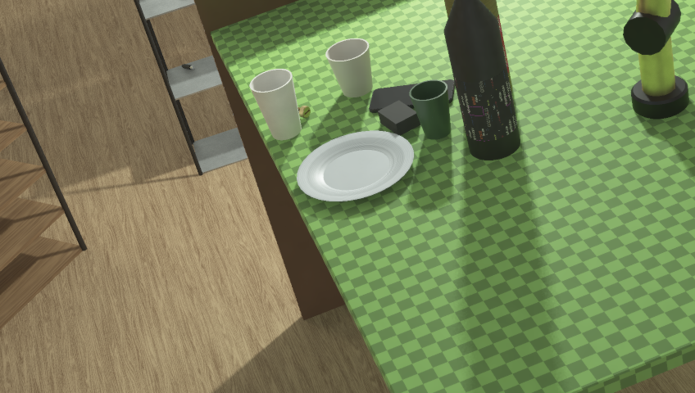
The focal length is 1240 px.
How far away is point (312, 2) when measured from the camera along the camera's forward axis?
2722mm

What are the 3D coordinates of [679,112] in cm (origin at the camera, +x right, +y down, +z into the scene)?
(54.9, -13.9, 204.7)

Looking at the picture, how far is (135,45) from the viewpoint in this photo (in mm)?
4783

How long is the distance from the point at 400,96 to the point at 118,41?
109.28 inches

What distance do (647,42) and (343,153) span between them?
0.557 metres

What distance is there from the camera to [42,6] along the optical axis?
532.1 cm

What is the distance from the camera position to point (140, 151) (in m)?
4.115

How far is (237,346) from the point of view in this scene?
10.446ft

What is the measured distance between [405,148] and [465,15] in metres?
0.298

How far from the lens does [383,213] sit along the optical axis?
2.022 m

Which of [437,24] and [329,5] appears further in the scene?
[329,5]

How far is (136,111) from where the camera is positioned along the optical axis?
434.4cm

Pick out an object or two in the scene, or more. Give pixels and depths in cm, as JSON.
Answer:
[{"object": "cup", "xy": [352, 66], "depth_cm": 229.6}, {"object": "block", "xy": [398, 118], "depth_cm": 219.8}]

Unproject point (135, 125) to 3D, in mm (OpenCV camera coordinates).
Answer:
(-731, -245, 4264)

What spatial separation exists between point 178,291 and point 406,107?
1409mm

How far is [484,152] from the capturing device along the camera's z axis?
206.6 centimetres

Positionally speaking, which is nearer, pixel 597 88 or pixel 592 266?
pixel 592 266

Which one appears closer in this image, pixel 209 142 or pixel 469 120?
pixel 469 120
